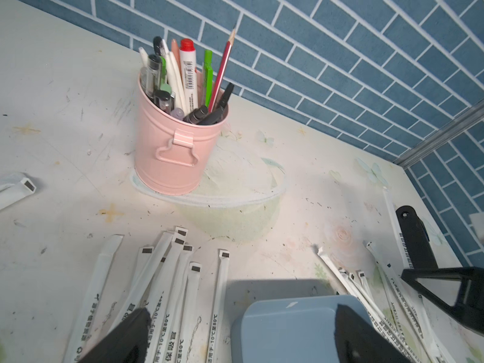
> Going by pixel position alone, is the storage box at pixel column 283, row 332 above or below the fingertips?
Below
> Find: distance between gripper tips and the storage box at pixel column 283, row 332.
Roughly 0.190 metres
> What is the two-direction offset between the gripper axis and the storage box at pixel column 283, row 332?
Right by 0.052 metres and down by 0.161 metres
